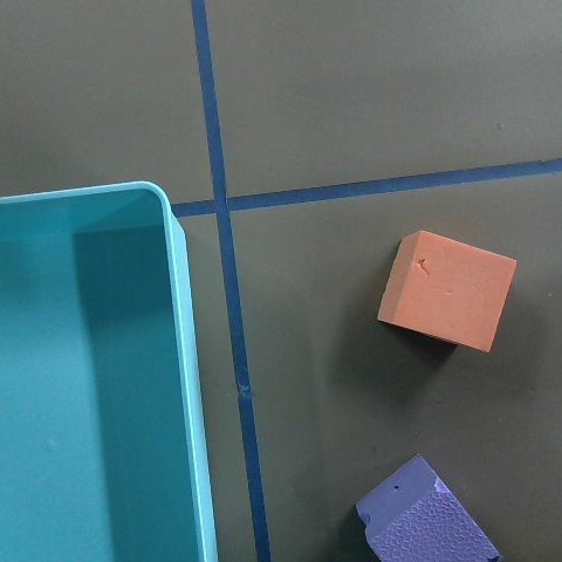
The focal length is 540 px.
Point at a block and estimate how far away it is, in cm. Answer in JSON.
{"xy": [447, 286], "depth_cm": 33.6}
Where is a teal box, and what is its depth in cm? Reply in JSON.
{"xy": [53, 433], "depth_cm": 39.0}
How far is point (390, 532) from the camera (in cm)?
33.3
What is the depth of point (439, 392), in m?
0.393
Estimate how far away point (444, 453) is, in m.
0.393
